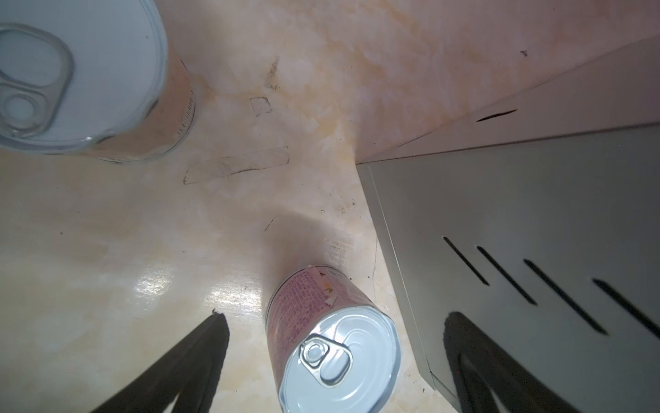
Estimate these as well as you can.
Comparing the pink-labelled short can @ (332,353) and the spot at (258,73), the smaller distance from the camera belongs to the pink-labelled short can @ (332,353).
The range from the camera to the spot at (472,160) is ten centimetres.
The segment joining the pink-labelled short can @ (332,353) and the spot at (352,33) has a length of twenty-one centimetres.
